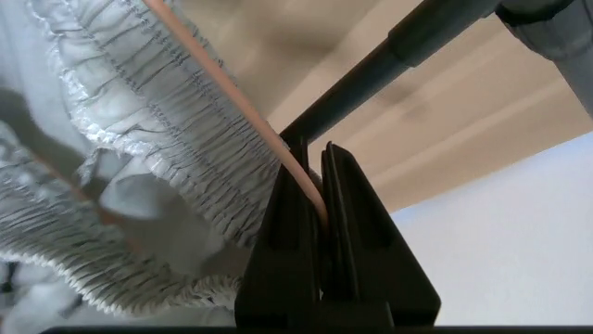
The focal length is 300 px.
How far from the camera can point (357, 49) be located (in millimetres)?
474

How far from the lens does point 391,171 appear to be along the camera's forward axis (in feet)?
2.505

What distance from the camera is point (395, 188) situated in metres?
0.839
